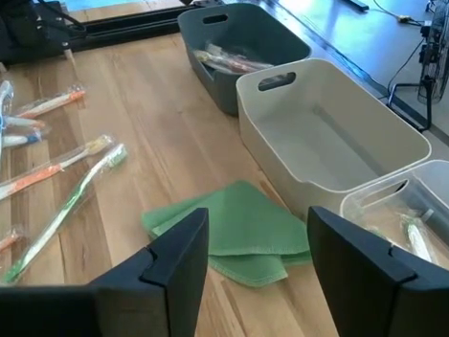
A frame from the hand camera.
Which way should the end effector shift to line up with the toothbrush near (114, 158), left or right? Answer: Left
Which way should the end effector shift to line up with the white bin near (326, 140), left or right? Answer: Right
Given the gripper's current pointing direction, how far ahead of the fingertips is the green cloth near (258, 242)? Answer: About 151 mm
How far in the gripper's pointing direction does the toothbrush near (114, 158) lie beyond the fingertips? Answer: About 258 mm
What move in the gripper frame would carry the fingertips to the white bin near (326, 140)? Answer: 113 mm right / 59 mm down / 302 mm forward
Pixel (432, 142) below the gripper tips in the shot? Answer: No
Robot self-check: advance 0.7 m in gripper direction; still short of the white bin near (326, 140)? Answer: No
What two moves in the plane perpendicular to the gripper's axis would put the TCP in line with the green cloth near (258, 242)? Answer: 13 mm right / 116 mm down
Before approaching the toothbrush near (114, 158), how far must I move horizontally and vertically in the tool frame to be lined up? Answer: 157 mm left / 69 mm down
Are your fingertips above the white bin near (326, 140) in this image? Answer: No
